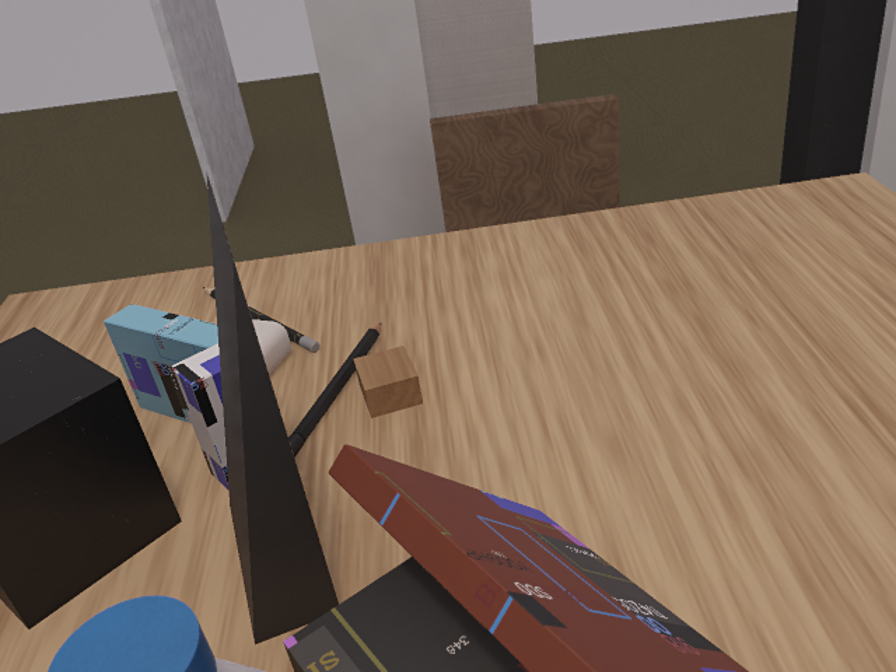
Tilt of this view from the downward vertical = 58 deg
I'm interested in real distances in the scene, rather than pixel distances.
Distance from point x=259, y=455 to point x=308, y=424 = 158 millimeters
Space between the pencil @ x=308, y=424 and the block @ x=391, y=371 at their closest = 7 millimeters
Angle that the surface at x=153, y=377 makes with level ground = 90 deg
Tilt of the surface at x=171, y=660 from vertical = 90 deg
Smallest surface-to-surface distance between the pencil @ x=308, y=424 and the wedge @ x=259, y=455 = 19 millimeters
